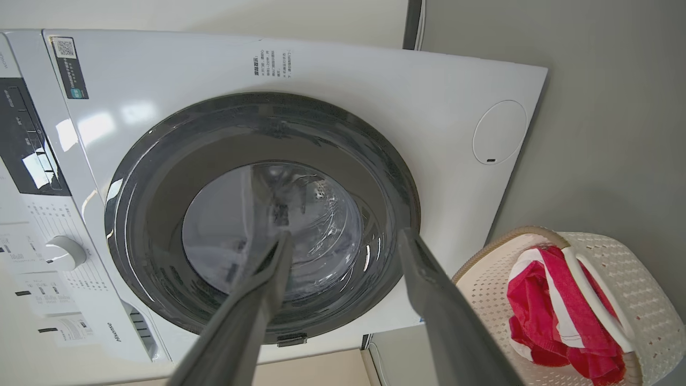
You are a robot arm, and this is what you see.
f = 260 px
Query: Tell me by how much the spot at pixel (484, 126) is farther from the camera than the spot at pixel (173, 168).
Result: 5.4 centimeters.
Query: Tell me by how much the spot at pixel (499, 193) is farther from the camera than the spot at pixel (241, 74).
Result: 11.7 centimeters.
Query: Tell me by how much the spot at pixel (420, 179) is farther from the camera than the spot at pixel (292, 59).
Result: 8.3 centimeters.
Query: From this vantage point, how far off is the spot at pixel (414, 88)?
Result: 30.7 centimeters.
